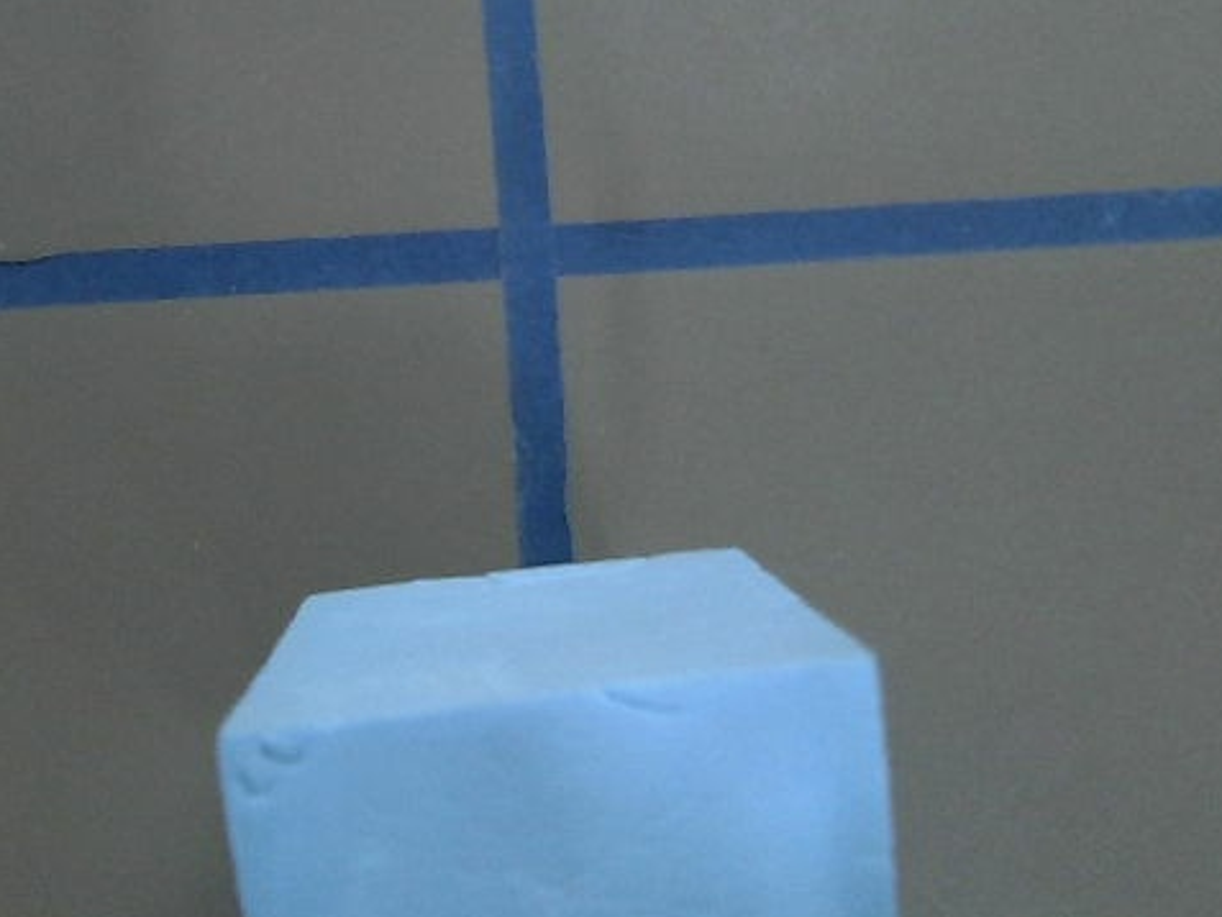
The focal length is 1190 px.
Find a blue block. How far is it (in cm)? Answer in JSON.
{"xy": [626, 744], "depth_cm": 11.7}
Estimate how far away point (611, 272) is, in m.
0.22
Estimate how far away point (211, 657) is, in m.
0.21
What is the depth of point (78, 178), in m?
0.22
